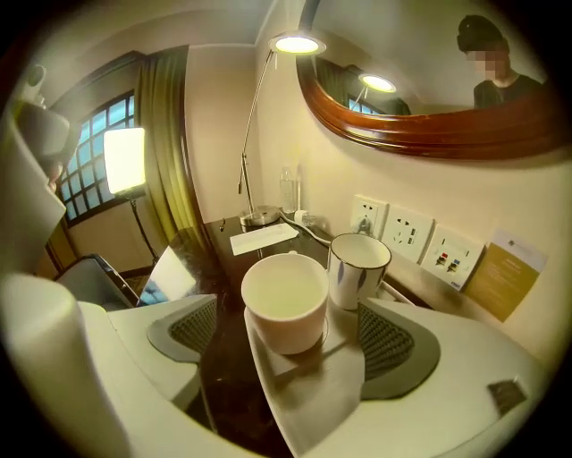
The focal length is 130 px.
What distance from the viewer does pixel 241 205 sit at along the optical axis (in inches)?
45.82

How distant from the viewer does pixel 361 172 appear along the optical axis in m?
0.281

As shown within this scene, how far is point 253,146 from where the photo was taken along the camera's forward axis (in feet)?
3.251

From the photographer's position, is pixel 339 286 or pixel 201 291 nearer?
pixel 339 286

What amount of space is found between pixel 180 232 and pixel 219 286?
1.520 ft

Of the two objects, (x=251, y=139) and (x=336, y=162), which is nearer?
(x=336, y=162)

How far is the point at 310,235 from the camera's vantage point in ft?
1.391

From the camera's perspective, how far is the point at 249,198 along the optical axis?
579 mm

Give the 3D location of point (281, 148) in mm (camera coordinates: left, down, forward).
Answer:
(37, -459, 663)

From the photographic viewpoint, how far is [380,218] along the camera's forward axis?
258mm

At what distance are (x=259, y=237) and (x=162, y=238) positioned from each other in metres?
1.326

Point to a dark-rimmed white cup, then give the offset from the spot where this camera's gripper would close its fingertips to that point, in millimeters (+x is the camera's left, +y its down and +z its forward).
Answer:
[357, 267], offset (-80, -17, 22)

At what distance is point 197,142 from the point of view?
82.0cm

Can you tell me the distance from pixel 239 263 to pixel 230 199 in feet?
3.104

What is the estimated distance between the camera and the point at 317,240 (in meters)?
0.398

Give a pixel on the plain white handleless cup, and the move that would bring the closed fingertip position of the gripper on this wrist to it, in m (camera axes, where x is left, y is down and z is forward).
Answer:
(284, 300), offset (-0.004, 0.004, 0.000)

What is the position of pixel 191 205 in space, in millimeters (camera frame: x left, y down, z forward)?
(816, -228, 988)

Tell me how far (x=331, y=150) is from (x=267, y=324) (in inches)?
17.01

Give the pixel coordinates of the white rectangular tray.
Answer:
(312,393)

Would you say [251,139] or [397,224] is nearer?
[397,224]
